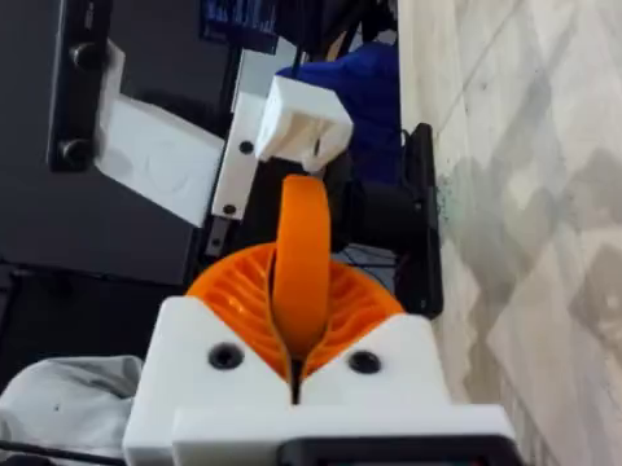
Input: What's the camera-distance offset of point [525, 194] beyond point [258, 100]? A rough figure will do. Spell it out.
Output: seven centimetres
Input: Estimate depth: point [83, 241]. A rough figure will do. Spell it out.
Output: one hundred twenty-four centimetres
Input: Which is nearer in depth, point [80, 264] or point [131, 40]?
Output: point [80, 264]
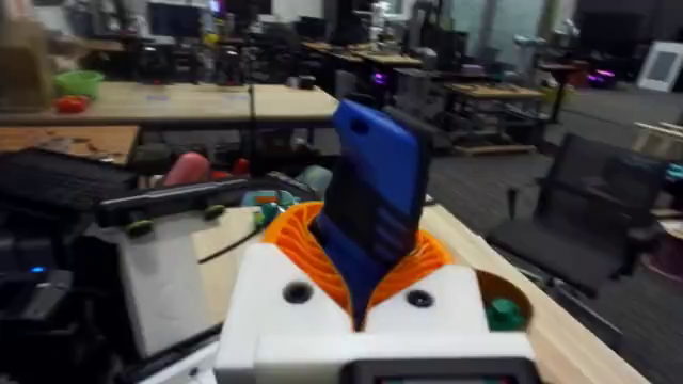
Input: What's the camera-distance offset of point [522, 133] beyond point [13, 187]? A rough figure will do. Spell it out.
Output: three hundred forty-seven centimetres
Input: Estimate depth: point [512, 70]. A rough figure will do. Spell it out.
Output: four hundred thirty-five centimetres
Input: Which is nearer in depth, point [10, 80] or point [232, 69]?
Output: point [10, 80]
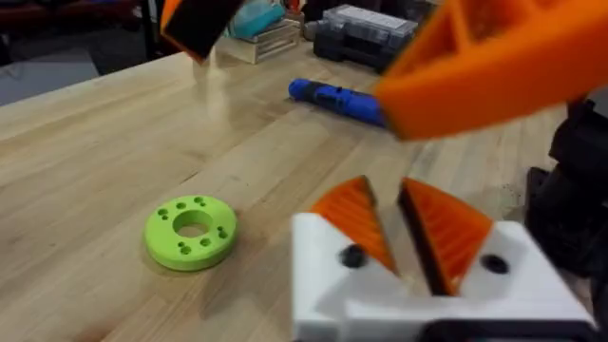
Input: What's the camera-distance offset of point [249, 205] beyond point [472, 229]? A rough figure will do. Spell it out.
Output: twenty-eight centimetres
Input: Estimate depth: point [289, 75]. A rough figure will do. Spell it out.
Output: seventy-three centimetres
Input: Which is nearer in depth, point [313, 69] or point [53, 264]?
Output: point [53, 264]
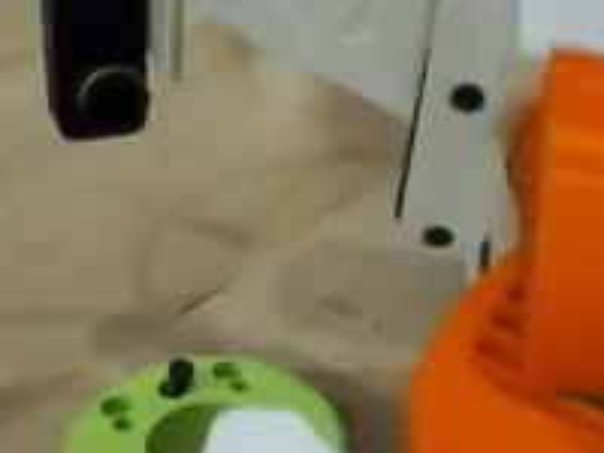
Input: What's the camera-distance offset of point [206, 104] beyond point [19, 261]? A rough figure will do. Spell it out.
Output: eleven centimetres
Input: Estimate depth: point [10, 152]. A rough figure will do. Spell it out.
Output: fifty-five centimetres
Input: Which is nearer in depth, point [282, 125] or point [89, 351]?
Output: point [89, 351]
